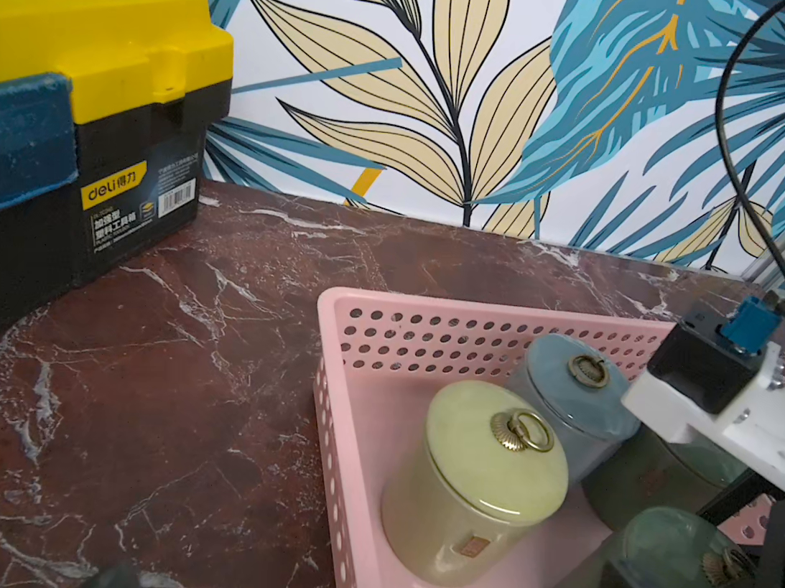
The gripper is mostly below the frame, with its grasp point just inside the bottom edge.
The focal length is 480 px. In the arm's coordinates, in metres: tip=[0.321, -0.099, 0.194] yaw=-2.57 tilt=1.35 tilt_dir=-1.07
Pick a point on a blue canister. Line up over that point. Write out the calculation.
Blue canister: pixel (574, 394)
Where the gripper would land: below the image
Error right in the image: about 0.161 m
Error up in the image: about 0.154 m
Image right, in the arm's axes = (cos(yaw), sin(yaw)) = (cos(-2.57), sin(-2.57)) = (-0.841, -0.541)
Image up, in the arm's axes = (-sin(yaw), cos(yaw)) = (0.541, -0.841)
Move = error right * image right + error up * image up = 0.161 * (-0.841, -0.541) + 0.154 * (0.541, -0.841) = (-0.052, -0.217) m
Target = tip + move = (0.321, -0.099) + (-0.052, -0.217) = (0.269, -0.316) m
Distance to move = sqrt((-0.052)^2 + (-0.217)^2) = 0.223 m
Already lined up (within 0.02 m)? 0.223 >= 0.02, so no
